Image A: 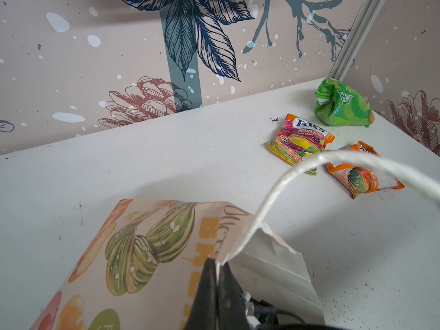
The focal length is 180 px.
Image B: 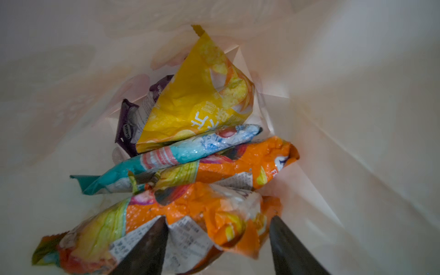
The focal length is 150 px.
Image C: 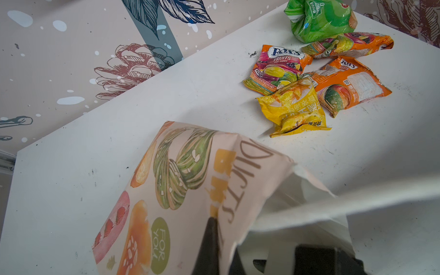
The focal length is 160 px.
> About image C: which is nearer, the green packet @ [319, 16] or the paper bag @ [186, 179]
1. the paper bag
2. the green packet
1
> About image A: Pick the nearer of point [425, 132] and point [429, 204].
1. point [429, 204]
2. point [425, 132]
1
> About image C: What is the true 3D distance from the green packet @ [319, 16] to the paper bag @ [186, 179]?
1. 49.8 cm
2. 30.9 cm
1
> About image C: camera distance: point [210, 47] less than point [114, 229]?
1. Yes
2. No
2
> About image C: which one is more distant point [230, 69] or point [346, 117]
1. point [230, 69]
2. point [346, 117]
1
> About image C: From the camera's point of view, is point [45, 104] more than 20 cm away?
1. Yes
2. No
1
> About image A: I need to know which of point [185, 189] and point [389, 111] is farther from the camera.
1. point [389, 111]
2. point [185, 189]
1
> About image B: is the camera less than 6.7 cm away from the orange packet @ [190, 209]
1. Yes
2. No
2
